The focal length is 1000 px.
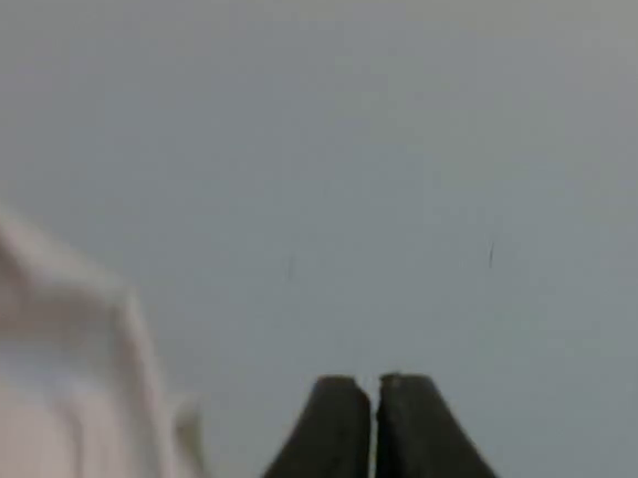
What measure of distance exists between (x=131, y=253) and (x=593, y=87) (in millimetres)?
231

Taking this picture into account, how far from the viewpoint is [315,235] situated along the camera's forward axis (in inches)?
18.71

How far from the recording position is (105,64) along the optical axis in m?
0.470

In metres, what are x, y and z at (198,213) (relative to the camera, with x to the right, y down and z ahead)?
(-0.057, -0.012, 0.478)

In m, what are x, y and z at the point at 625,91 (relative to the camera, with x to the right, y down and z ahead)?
(0.140, -0.068, 0.449)

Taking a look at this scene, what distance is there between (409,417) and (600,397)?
400mm

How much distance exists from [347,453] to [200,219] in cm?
38.9

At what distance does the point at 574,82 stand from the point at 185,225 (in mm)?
194

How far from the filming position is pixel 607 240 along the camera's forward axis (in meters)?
0.463

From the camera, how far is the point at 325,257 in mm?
477

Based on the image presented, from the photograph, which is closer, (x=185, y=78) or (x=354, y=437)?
(x=354, y=437)

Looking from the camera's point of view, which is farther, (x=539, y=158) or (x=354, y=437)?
(x=539, y=158)

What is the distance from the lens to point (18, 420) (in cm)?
42.9

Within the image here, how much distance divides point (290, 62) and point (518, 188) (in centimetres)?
12.1

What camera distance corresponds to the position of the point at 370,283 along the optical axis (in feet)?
1.567

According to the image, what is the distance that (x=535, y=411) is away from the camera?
0.482 meters

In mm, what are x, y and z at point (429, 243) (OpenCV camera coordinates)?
(52, 2, 471)

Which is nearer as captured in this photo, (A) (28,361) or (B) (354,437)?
(B) (354,437)

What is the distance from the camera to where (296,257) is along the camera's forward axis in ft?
1.569

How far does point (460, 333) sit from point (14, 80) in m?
0.243

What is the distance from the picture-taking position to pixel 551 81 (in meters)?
0.451
